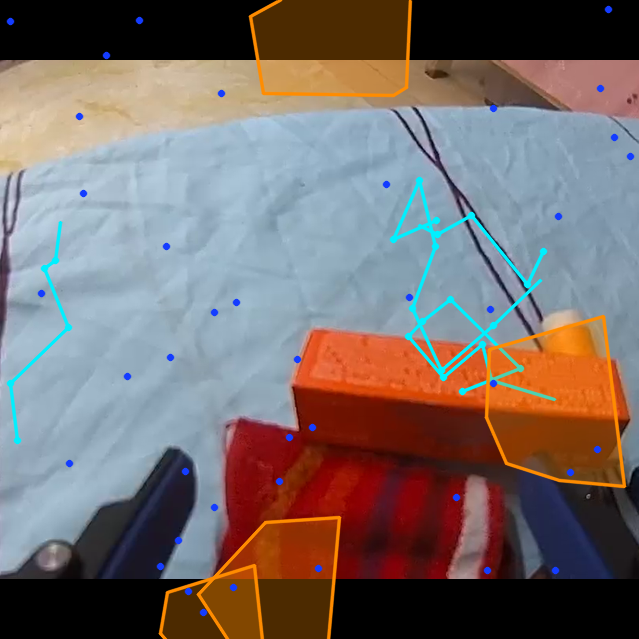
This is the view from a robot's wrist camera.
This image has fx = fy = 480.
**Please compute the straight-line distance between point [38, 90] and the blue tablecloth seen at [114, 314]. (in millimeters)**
2122 mm.

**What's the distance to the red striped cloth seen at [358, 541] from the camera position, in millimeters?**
107 mm.

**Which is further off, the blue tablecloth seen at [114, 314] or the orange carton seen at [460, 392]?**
The blue tablecloth.

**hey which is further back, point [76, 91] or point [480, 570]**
Point [76, 91].

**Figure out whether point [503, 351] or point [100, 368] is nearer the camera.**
Point [503, 351].

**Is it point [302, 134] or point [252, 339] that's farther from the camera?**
Point [302, 134].

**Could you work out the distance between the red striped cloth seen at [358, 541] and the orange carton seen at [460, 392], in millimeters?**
46 mm.

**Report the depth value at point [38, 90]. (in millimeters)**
1655 mm.

